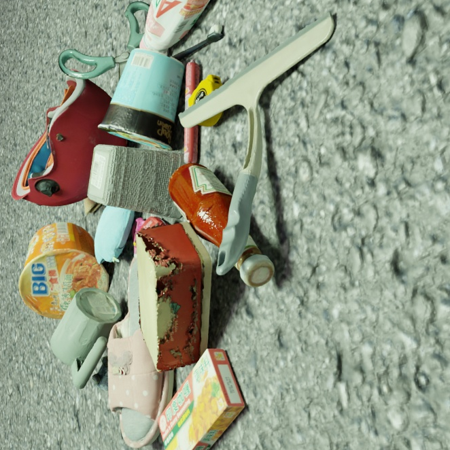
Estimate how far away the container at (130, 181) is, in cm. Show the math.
Edges: (91, 164), (184, 164)
Physical size ≈ 12.7 cm
Size in pixels = 184 − 91 = 93 px
Focal length ≈ 620 px
Depth = focal length × physical size / size in pixels = 620 × 12.7 / 93 = 84.7 cm
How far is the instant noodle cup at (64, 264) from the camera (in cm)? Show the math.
Edges: (60, 222), (60, 318)
Physical size ≈ 17.0 cm
Size in pixels = 318 − 222 = 96 px
Depth = focal length × physical size / size in pixels = 620 × 17.0 / 96 = 109.8 cm
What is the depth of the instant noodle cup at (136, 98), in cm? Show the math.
Edges: (162, 53), (133, 141)
Physical size ≈ 13.1 cm
Size in pixels = √((162 − 133)² + (141 − 53)²) = 93 px
Depth = focal length × physical size / size in pixels = 620 × 13.1 / 93 = 87.3 cm
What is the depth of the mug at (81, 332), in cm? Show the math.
Edges: (119, 303), (73, 385)
Physical size ≈ 14.5 cm
Size in pixels = √((119 − 73)² + (385 − 303)²) = 94 px
Depth = focal length × physical size / size in pixels = 620 × 14.5 / 94 = 95.6 cm
